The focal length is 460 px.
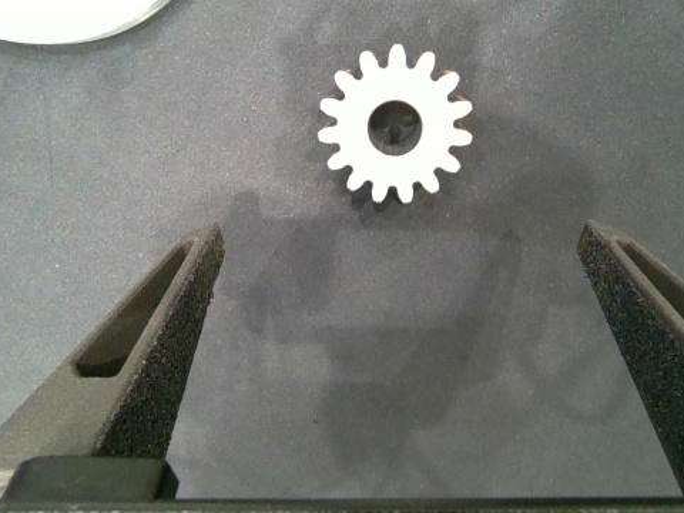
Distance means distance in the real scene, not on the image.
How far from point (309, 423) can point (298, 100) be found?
13.6cm

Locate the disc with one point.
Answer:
(53, 17)

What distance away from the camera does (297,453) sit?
0.21 m

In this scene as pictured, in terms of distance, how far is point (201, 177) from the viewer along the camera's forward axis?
0.541 ft

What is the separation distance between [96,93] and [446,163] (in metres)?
0.12

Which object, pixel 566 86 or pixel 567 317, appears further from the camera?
pixel 567 317

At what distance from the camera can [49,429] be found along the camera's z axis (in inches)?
2.75

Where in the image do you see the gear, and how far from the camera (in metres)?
(394, 127), 0.150 metres

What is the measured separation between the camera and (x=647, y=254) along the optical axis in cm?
10.5

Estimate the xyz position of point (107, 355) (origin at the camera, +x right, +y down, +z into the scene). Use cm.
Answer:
(-4.2, 1.8, 8.4)

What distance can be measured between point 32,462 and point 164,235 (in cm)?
12.0

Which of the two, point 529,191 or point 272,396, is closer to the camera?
point 529,191

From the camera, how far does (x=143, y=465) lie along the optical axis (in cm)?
6.4

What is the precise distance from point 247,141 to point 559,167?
10.4 cm

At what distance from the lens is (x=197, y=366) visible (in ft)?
0.65

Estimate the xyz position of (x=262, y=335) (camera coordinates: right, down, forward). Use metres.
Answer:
(-0.032, 0.032, 0.188)

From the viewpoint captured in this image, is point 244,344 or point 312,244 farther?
point 244,344

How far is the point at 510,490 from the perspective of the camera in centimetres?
20.8

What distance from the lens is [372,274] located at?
0.17 metres
